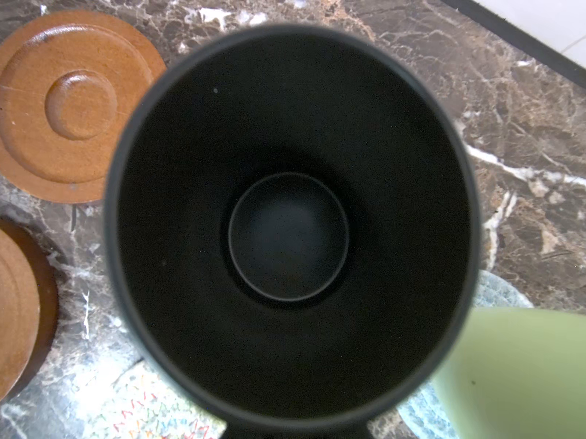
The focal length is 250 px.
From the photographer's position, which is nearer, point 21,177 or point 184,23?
point 21,177

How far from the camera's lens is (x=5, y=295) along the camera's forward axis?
0.135 metres

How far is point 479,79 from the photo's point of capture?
169 mm

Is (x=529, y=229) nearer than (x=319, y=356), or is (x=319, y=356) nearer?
(x=319, y=356)

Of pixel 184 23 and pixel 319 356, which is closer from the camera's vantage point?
pixel 319 356

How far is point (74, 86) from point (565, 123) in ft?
1.060

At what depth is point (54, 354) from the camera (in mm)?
144

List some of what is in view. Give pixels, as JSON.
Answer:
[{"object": "light green cup", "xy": [540, 373]}]

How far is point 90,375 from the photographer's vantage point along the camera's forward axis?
14.4 centimetres

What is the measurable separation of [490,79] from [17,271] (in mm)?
312

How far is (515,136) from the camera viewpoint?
166mm

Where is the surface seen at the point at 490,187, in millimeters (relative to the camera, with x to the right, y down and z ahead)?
(133, -20, 163)

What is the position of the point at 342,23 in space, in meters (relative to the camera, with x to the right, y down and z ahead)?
(0.034, -0.125, 0.167)

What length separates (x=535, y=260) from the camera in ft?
0.525

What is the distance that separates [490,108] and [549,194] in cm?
6.8

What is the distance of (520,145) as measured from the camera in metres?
0.166

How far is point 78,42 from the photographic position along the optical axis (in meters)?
0.148

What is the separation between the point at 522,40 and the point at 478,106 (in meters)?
0.068
